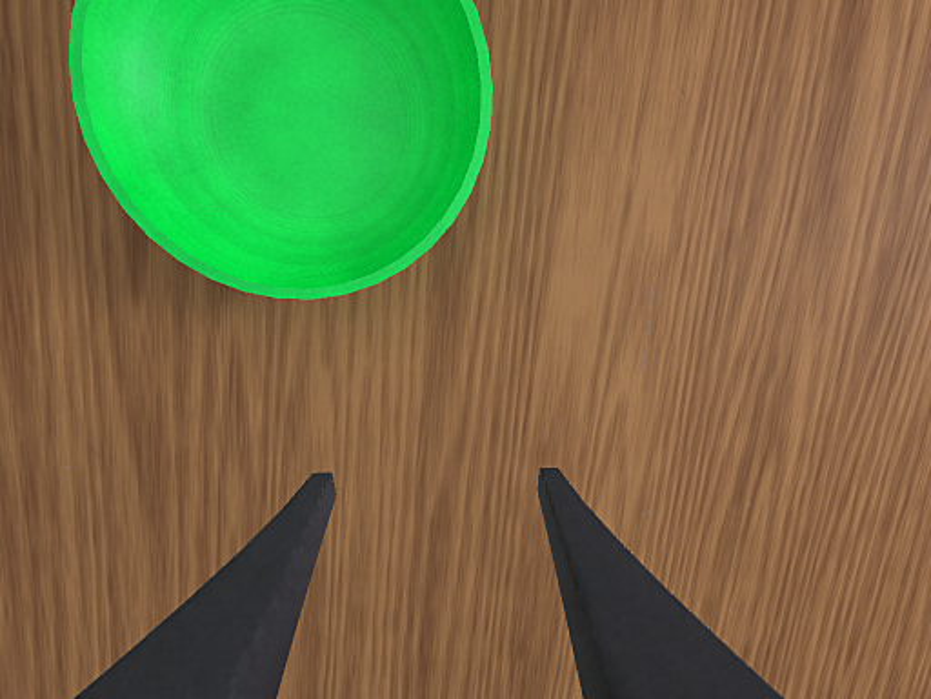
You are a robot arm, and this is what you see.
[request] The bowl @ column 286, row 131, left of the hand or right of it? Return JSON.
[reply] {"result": "left"}
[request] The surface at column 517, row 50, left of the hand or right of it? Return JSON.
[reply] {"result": "right"}
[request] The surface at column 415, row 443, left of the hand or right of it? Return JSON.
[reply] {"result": "left"}
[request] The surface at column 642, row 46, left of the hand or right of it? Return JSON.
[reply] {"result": "right"}
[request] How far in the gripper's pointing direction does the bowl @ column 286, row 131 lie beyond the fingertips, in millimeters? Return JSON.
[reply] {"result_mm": 78}
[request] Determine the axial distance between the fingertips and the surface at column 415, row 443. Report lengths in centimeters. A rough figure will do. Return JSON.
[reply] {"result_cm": 6}
